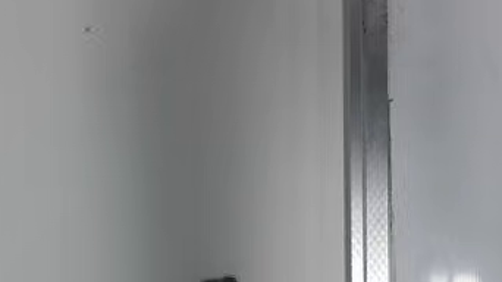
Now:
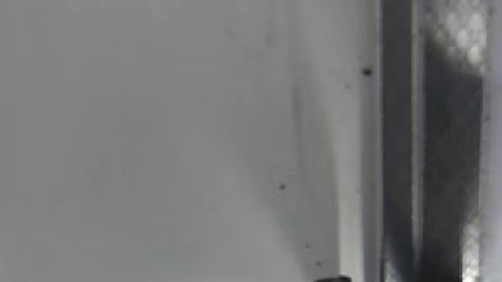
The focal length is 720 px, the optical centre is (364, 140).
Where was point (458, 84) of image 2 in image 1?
out of view
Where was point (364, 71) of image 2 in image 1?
out of view
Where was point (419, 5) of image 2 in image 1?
out of view
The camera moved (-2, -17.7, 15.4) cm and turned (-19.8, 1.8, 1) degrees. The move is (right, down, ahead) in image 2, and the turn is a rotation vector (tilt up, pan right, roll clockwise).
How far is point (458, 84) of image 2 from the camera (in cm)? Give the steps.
Match in image 1: out of view, so can't triangulate
Estimated depth ≈ 11.2 cm
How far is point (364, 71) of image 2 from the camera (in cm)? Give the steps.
Match in image 1: out of view, so can't triangulate
Estimated depth ≈ 11.2 cm
